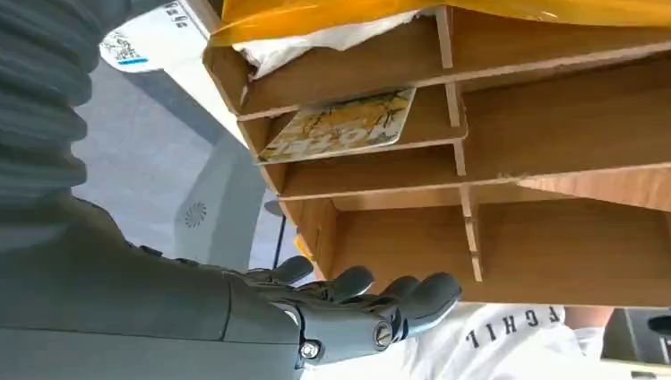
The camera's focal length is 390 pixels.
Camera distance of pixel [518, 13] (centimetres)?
12.8 cm
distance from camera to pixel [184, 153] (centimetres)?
198.7 cm
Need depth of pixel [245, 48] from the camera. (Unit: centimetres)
17.2 cm
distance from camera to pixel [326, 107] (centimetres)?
16.8 cm
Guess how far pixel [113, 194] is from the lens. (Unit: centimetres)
265.0 cm
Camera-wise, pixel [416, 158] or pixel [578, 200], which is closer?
Pixel [416, 158]
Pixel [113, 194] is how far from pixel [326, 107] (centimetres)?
290.3 cm
